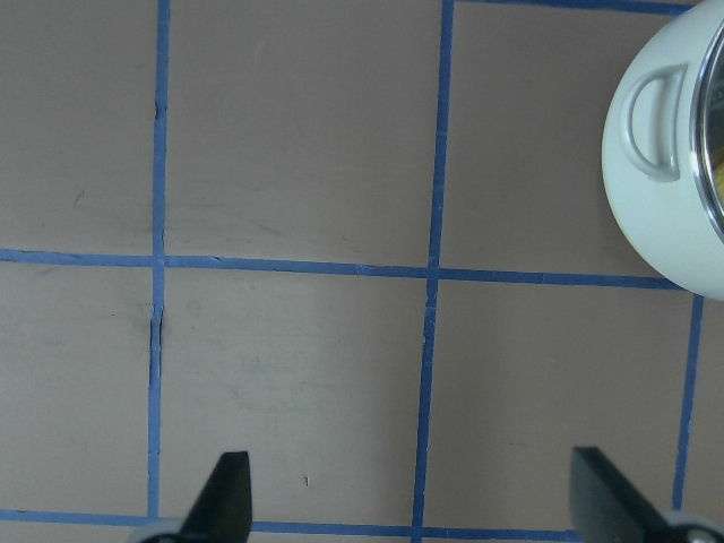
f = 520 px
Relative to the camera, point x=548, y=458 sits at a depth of 47.4 centimeters.
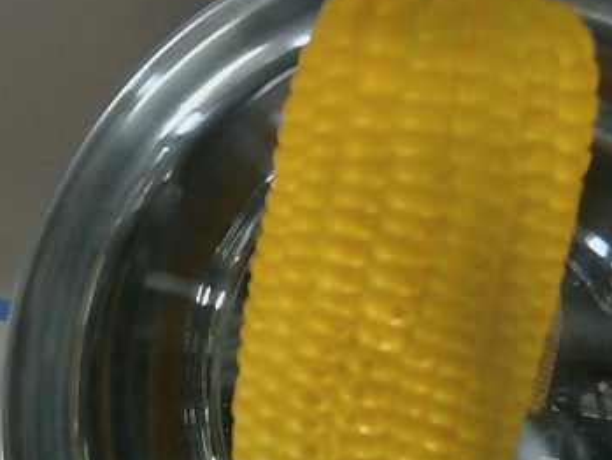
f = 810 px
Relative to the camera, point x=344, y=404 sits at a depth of 12.8 centimeters.
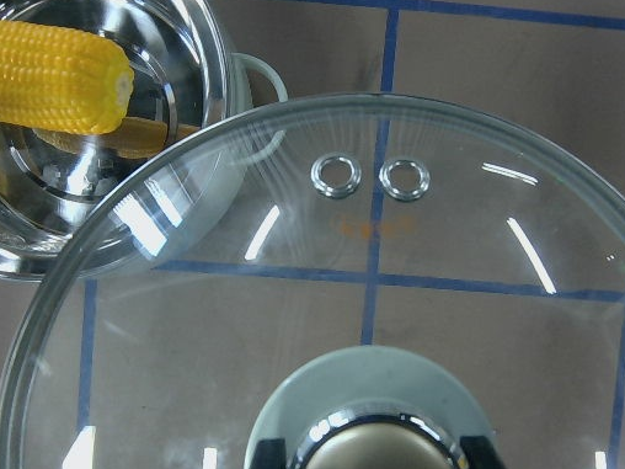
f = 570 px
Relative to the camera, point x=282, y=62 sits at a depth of 49.0 centimeters.
